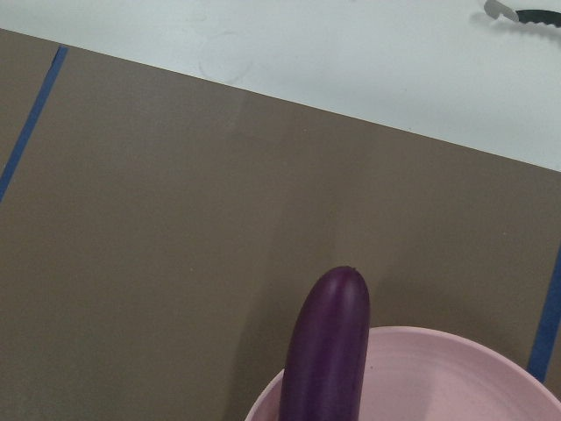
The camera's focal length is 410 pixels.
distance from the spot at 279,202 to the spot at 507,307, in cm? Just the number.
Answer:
15.8
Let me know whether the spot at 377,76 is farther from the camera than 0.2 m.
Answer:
Yes.
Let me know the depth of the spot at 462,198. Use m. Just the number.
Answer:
0.264
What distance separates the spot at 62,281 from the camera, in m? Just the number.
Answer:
0.307
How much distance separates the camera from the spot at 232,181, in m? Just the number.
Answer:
0.297
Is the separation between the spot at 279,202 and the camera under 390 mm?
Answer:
Yes.
